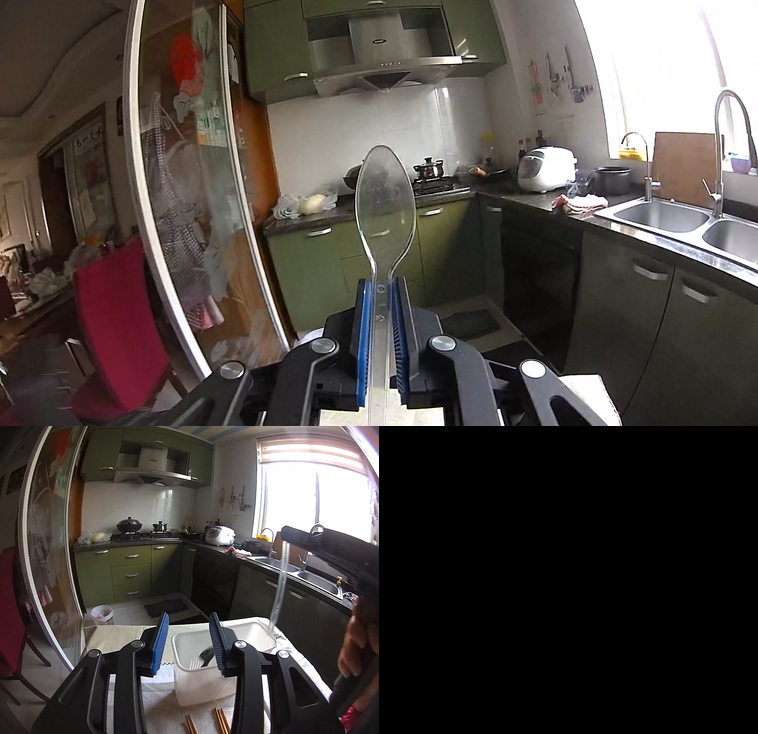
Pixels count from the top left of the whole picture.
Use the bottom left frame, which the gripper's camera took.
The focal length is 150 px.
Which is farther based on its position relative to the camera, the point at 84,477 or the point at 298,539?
the point at 84,477

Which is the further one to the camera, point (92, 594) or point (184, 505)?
point (184, 505)

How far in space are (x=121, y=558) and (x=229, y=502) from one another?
59.77 inches

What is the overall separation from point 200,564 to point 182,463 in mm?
1511

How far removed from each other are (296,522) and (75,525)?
2.458m

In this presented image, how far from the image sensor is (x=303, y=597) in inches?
25.83

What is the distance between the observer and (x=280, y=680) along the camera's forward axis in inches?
1.91

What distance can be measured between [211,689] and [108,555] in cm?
152.5

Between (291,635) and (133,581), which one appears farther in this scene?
(133,581)

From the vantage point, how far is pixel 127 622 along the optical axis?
4.759ft

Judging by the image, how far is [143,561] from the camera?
158.7 centimetres

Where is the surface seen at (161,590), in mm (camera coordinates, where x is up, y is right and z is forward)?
(-118, -348, 1870)

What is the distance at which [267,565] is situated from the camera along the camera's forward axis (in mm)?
928

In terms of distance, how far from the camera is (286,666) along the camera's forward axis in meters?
0.053

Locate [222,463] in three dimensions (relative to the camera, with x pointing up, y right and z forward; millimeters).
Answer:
(1725, 499, 1587)

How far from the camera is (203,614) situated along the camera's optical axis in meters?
1.624

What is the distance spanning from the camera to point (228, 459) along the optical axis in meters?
1.477
